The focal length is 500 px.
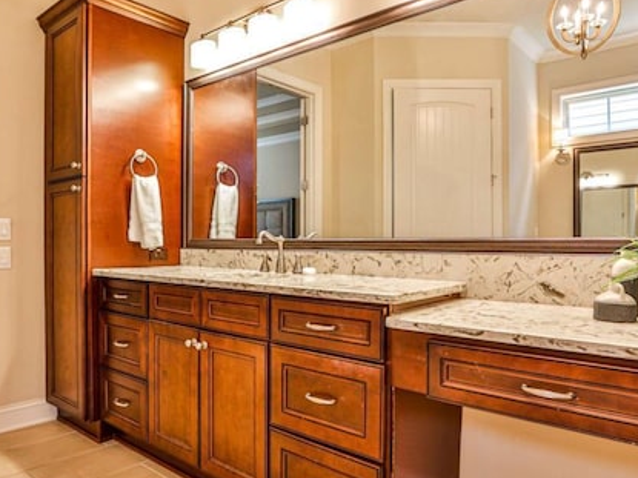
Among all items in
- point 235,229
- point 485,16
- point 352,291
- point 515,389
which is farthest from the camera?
point 235,229

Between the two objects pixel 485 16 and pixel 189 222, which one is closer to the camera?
pixel 485 16

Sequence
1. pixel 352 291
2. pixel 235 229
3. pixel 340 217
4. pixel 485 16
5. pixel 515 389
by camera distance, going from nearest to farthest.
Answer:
pixel 515 389 < pixel 352 291 < pixel 485 16 < pixel 340 217 < pixel 235 229

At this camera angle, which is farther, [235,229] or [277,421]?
[235,229]

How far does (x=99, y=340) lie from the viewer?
241 cm

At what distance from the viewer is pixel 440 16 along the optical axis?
1938 millimetres

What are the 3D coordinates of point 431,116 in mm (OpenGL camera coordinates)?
(423, 469, -1962)

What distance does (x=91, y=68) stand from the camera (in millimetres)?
2424

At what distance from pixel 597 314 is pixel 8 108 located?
2.83 metres

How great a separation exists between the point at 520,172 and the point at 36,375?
2.61m

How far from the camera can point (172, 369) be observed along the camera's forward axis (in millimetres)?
2011

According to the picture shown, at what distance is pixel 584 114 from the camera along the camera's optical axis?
1.66m

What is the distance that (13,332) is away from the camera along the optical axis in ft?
8.38

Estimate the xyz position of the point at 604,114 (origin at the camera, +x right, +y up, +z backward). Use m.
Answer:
(0.88, 0.38, -1.63)

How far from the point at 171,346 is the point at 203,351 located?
0.21 m

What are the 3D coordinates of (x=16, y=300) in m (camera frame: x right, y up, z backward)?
(-1.64, -0.33, -2.57)

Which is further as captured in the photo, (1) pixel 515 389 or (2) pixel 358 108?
(2) pixel 358 108

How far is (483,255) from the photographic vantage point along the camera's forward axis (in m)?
1.81

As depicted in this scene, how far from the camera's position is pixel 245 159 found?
2644mm

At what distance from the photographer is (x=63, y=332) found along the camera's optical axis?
2.54 metres

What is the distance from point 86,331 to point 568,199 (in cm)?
217

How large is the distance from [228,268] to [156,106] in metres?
0.99

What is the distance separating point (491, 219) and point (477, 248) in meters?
0.11
